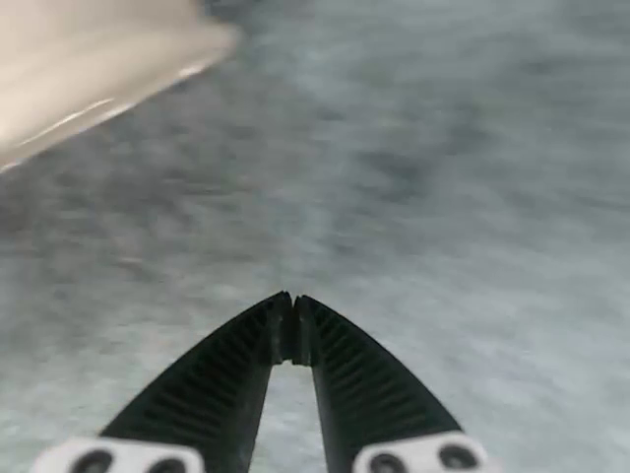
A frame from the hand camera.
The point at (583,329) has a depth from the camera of 5.4 inches.
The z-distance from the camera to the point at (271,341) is 4.6 inches.
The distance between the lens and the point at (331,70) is 4.6 inches.
